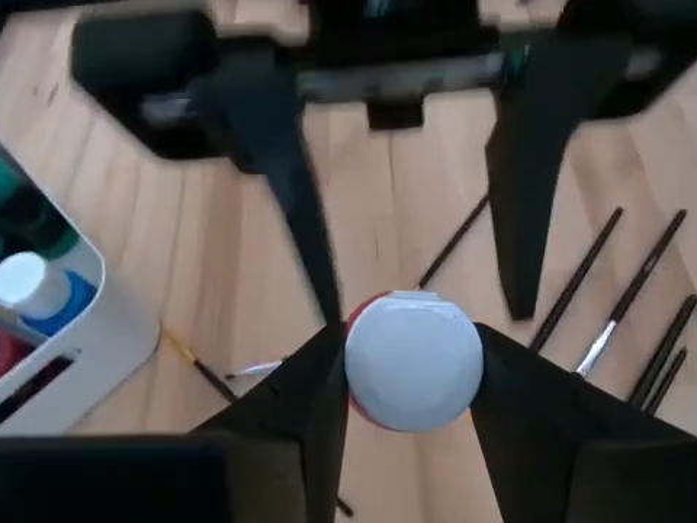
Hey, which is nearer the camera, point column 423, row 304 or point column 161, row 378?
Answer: point column 423, row 304
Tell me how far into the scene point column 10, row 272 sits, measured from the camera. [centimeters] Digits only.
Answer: 22.2
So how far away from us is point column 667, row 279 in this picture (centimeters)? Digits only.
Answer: 29.1
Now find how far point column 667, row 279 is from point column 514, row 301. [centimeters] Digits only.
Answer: 22.2
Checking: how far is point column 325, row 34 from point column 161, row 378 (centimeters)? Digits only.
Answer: 23.8
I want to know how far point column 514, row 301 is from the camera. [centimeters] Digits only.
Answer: 13.3
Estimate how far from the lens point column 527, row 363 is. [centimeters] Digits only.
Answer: 7.9
